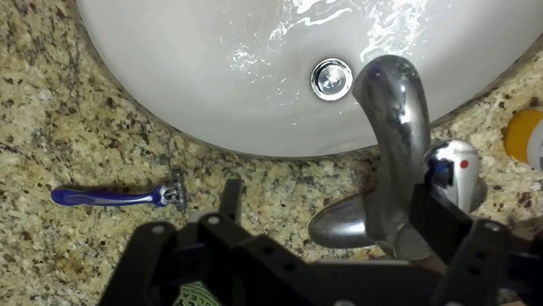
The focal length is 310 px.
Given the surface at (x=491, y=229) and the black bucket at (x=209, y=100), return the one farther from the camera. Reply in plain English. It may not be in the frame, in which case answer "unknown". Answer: unknown
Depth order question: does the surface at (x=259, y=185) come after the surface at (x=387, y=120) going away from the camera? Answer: Yes.
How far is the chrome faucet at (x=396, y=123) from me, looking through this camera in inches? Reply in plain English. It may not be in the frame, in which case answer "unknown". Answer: The picture puts the chrome faucet at (x=396, y=123) at a depth of 7.6 inches.
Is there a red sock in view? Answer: No.
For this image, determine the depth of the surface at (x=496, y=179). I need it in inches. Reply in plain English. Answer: Relative to the camera, the surface at (x=496, y=179) sits at a depth of 10.9 inches.
